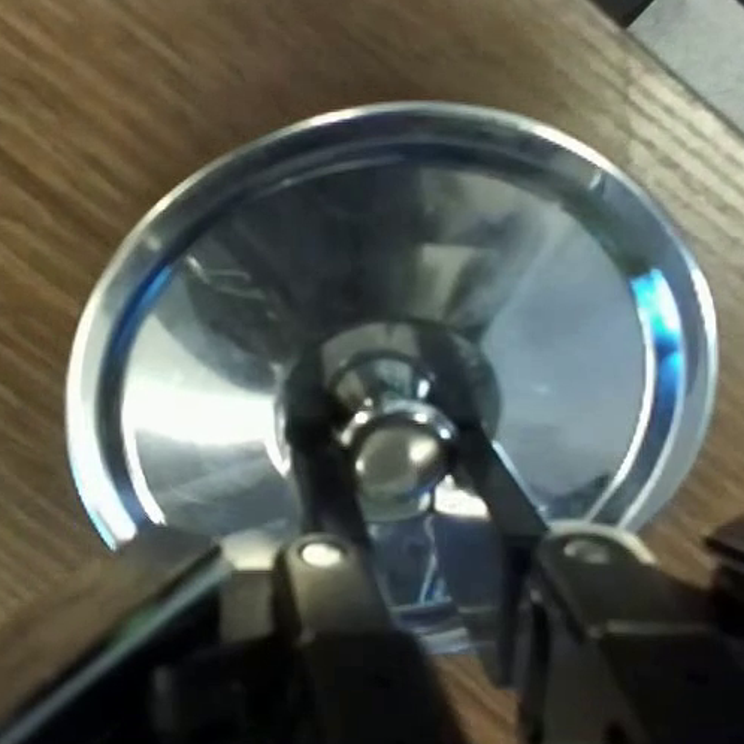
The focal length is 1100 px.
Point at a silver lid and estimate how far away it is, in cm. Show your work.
Pixel: (408, 221)
Opposite edges: (108, 270), (700, 441)
Span in the image = sqrt((700 - 108)^2 + (441 - 270)^2) = 616 px
Real span: about 9.6 cm
Distance from the camera = focal length * real span / span in the image = 1100 * 9.6 / 616 = 17.1 cm
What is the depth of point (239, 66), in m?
0.163
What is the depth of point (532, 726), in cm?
12.7
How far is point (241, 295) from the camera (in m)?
0.165
